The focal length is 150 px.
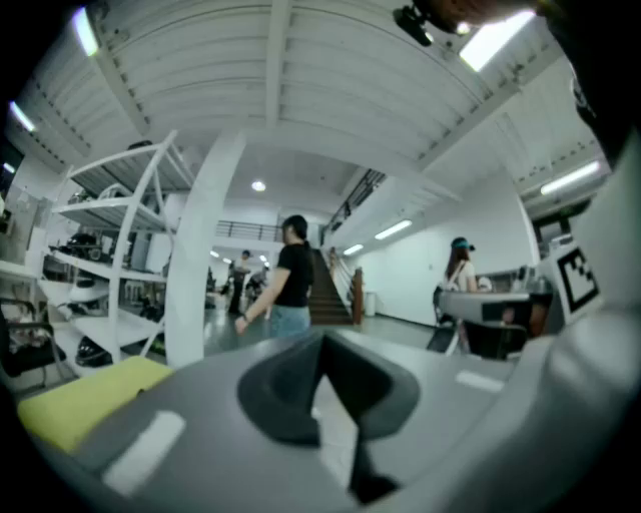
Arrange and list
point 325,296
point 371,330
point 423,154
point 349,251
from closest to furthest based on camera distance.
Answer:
1. point 423,154
2. point 371,330
3. point 325,296
4. point 349,251

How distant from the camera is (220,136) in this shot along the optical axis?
1.129 metres

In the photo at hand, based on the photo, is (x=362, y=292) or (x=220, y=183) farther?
(x=362, y=292)

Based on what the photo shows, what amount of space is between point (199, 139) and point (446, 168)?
3387mm

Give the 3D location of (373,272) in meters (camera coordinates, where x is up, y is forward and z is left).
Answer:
(-0.527, 5.227, -1.837)

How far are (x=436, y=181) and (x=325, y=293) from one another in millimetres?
3586

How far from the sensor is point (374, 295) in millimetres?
4554

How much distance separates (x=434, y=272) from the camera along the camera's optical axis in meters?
2.908

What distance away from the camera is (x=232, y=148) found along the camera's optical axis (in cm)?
118.4

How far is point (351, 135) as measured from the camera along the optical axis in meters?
1.560

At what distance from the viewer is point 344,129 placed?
1477mm

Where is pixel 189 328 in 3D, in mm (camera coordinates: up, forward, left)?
(-531, 853, 987)

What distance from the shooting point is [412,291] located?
345.8 cm

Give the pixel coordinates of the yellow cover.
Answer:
(76, 398)

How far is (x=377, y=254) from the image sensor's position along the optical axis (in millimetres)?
5101

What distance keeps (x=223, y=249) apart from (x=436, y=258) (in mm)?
7446

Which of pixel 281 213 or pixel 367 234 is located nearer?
pixel 367 234

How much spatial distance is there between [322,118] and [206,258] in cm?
186.2
